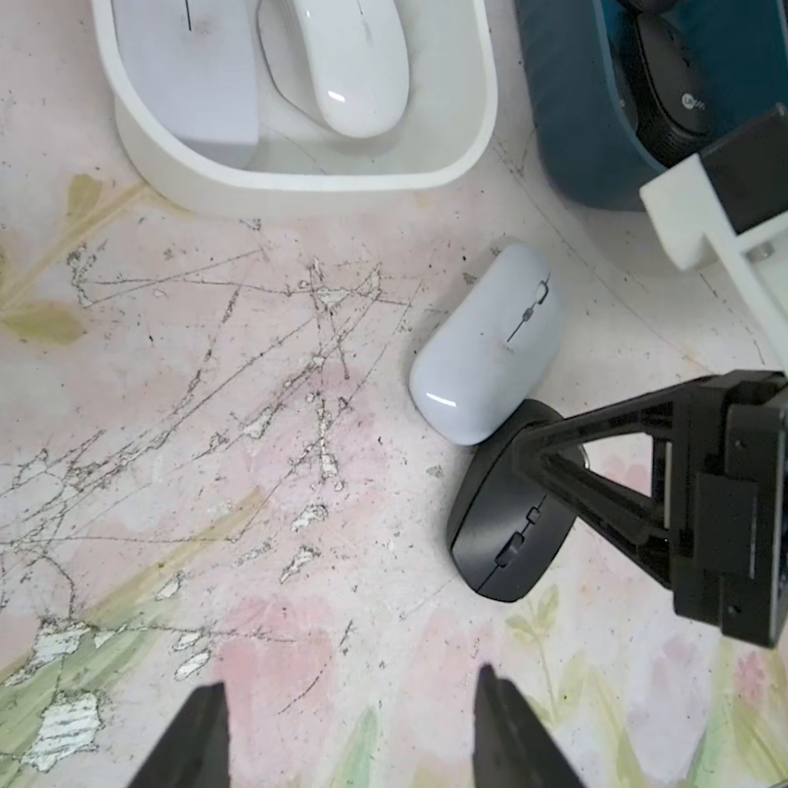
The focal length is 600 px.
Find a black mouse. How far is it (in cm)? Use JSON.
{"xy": [510, 525], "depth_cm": 28.6}
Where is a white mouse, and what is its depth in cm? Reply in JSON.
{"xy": [481, 365], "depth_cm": 29.3}
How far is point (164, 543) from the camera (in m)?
0.245
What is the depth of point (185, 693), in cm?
24.1
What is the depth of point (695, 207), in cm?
19.5
